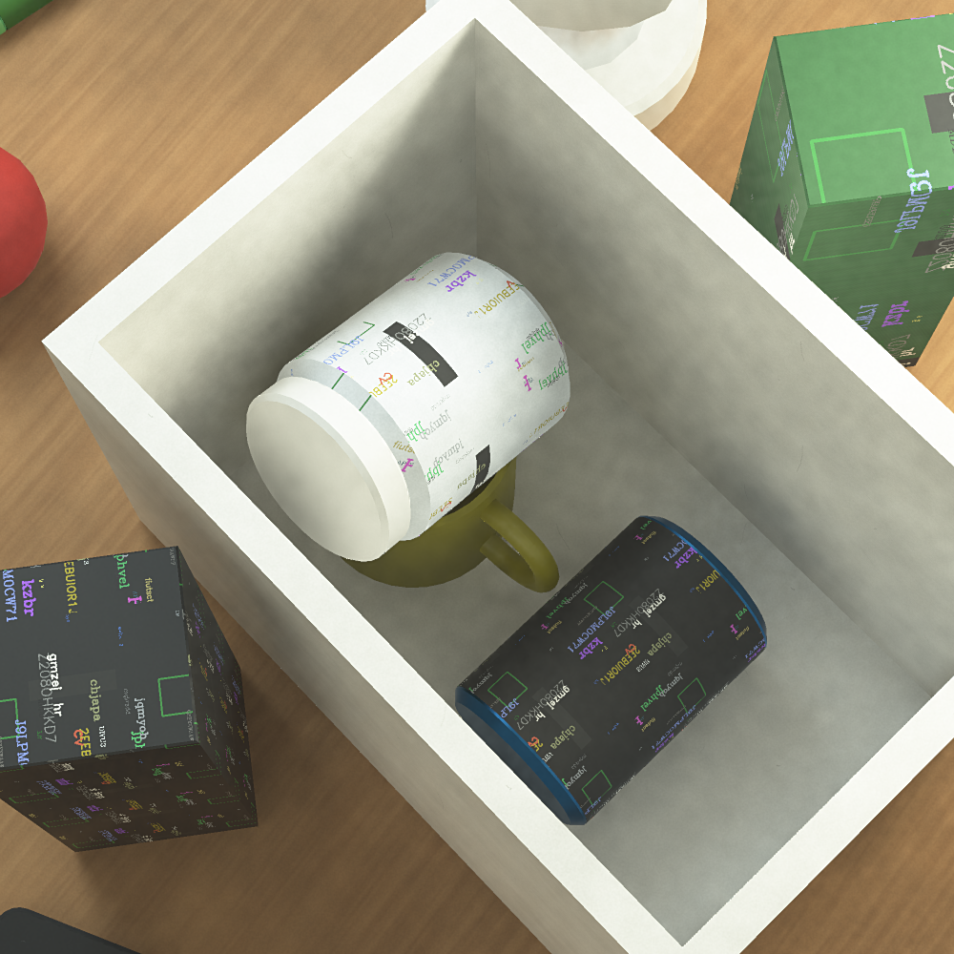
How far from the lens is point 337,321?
2.958 ft

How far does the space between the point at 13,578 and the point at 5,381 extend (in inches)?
9.79

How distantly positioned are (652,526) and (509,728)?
101 millimetres

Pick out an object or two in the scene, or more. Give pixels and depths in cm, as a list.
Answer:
- box [860,171]: 77.9 cm
- can [612,667]: 84.9 cm

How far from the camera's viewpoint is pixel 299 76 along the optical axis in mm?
1007

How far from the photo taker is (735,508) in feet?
3.097

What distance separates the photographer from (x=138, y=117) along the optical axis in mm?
1001

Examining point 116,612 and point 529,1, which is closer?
point 116,612

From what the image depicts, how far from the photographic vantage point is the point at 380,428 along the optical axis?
30.20 inches

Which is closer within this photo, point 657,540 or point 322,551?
point 657,540

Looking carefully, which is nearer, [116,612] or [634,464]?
[116,612]

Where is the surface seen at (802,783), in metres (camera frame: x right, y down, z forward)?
(0.134, 0.126, 0.910)

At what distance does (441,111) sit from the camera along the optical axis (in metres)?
0.813

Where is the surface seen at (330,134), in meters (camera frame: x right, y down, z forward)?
(-0.050, -0.117, 0.757)

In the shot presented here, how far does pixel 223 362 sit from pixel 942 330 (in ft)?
1.076

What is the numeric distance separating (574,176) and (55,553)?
0.957ft

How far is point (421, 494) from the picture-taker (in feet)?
2.552

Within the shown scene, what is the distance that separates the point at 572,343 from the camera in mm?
959
